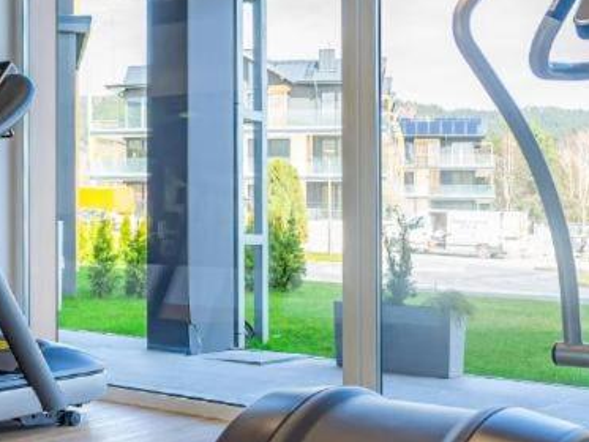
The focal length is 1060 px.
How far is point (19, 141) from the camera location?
503 cm

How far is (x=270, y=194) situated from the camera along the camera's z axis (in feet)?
14.4

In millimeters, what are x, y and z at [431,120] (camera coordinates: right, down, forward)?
(475, -358, 3893)

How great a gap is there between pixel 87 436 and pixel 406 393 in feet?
3.87

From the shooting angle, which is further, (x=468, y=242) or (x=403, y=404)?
(x=468, y=242)

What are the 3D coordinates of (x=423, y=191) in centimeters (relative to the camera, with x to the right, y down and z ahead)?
(45, -11, 392)

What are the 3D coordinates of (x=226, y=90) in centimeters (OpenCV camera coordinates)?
(-29, -56, 454)

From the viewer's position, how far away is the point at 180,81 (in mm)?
4693

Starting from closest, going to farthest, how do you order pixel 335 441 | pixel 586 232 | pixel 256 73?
pixel 335 441 → pixel 586 232 → pixel 256 73

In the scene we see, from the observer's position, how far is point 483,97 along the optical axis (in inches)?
151

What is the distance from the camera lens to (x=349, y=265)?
12.9 feet

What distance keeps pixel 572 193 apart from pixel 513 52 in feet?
1.68

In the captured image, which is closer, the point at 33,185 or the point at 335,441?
the point at 335,441

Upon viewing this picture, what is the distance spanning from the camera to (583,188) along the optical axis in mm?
3673

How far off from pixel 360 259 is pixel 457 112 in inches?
24.3

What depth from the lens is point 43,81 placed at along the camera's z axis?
5.06 metres

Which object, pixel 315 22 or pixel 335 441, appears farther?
pixel 315 22

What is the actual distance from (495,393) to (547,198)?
143cm

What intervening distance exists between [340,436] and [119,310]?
3.69 m

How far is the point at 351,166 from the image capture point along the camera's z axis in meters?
3.95

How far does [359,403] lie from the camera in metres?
1.50

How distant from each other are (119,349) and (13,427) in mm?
1084

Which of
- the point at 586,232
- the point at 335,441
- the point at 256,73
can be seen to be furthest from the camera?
the point at 256,73
